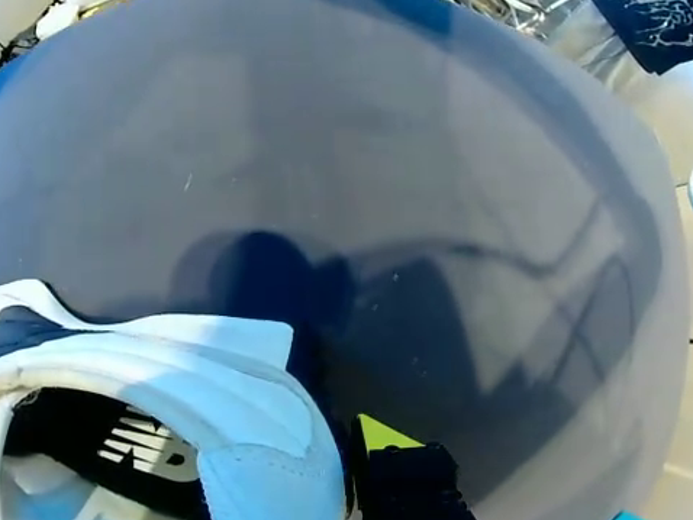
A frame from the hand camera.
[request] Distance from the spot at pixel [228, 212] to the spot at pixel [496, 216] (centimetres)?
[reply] 15.8cm
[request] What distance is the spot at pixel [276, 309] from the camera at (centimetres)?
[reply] 14.3cm
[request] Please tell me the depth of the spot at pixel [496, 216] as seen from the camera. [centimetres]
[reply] 17.8cm
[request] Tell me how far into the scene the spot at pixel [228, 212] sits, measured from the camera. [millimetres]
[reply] 145mm
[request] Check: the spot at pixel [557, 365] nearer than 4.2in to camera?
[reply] no
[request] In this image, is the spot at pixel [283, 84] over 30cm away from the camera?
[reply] no
